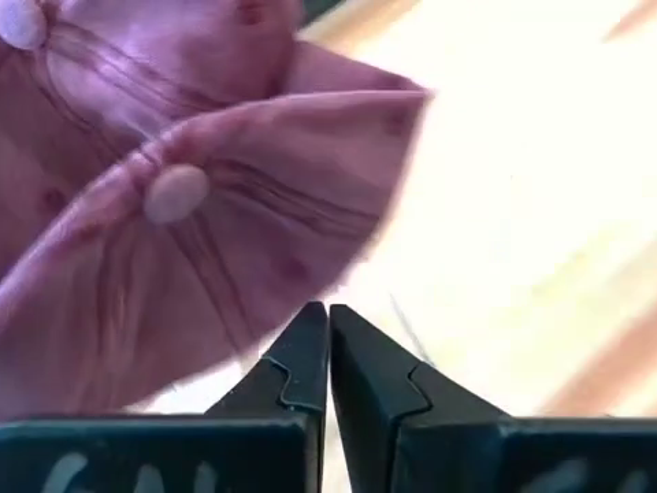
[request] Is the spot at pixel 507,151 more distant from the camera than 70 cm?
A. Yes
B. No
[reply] B
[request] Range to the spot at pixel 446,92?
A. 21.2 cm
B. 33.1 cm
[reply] B
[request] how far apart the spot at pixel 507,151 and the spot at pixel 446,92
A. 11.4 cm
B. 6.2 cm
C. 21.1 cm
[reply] B
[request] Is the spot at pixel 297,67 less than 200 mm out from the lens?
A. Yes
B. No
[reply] A
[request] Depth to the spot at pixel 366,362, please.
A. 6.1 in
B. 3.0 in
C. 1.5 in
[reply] B
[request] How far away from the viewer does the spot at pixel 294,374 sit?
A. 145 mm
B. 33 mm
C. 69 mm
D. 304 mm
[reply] C
